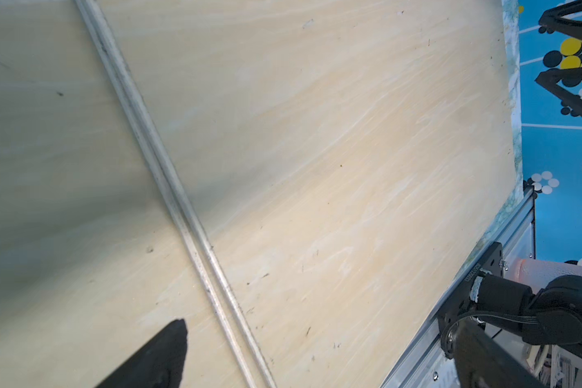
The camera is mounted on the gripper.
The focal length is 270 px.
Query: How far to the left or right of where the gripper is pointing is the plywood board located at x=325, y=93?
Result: 0.7cm to the right
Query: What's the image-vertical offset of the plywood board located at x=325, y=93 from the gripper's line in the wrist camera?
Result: 5.1cm up
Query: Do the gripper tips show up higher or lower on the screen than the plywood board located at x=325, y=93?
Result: Lower
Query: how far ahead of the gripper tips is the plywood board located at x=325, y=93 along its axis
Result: About 13.8cm
